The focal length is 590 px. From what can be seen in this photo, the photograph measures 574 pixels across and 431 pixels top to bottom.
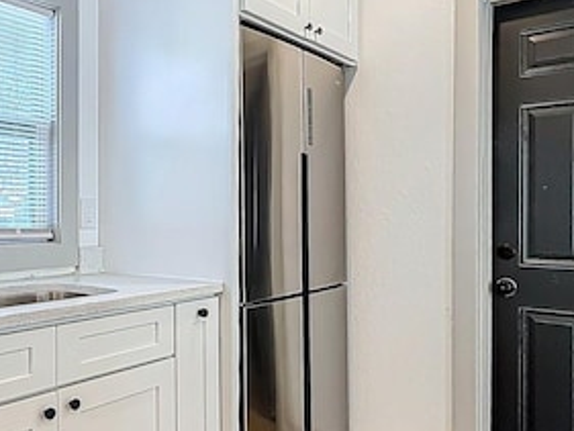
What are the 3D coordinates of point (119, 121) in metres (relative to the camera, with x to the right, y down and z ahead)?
(-0.70, -0.39, 2.36)

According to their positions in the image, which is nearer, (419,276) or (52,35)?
(52,35)

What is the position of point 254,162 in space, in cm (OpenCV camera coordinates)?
(-13, -19, 217)

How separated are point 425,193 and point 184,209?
114cm

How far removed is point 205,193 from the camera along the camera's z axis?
2.13 m

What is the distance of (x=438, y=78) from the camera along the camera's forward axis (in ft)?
9.07

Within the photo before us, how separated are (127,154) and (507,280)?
1.68m

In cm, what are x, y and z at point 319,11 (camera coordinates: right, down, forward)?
(11, -85, 260)

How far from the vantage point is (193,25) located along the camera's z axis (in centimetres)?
216

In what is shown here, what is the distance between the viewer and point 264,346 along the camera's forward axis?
88.0 inches

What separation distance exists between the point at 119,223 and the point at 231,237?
21.9 inches

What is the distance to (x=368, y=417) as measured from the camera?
9.45 ft

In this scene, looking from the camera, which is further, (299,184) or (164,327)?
(299,184)

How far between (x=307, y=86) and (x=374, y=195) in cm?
65

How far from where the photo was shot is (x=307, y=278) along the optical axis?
2.52 m

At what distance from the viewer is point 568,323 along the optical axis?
8.56 feet

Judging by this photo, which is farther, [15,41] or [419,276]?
[419,276]

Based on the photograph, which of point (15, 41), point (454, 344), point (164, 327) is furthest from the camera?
point (454, 344)

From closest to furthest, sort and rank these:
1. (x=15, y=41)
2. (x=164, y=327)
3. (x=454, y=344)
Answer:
(x=164, y=327)
(x=15, y=41)
(x=454, y=344)

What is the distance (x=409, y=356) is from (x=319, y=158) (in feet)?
3.23

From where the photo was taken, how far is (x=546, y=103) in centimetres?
267

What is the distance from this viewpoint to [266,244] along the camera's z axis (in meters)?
2.25

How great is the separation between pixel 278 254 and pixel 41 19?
4.38 feet
